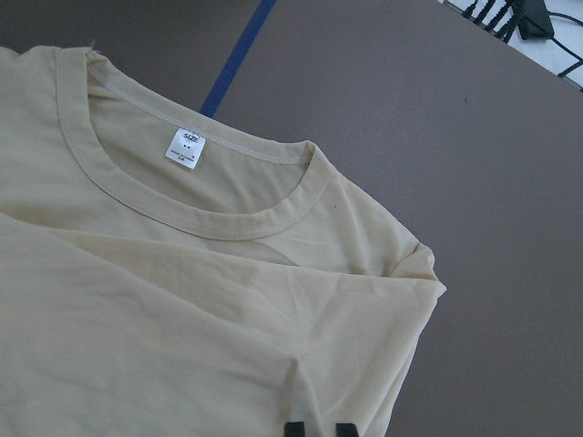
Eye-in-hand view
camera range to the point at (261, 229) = 296 millimeters
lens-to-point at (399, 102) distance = 347 millimeters
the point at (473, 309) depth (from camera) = 327 millimeters
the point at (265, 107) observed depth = 315 millimeters
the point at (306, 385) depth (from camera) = 235 millimeters
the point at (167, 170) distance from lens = 286 millimeters
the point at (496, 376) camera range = 320 millimeters
